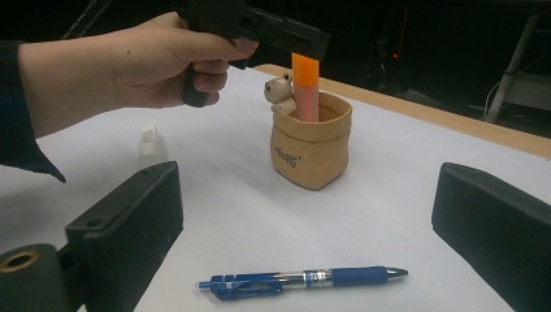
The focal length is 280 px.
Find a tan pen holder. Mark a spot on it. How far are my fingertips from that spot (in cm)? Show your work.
Where the fingertips would meet: pixel (298, 172), depth ≈ 11.2 cm
Tan pen holder: pixel (308, 144), depth ≈ 25.8 cm
Ahead = object depth - fingertip depth = 25.8 - 11.2 = 14.6 cm
Right of the fingertips ≈ 2.1 cm
Down from the fingertips ≈ -1.6 cm
Distance = √(ahead² + right² + down²) = √(14.6² + 2.1² + (-1.6)²) = 14.8 cm
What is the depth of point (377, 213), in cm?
25.7
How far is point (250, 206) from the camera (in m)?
0.273
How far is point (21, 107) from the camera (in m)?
0.204
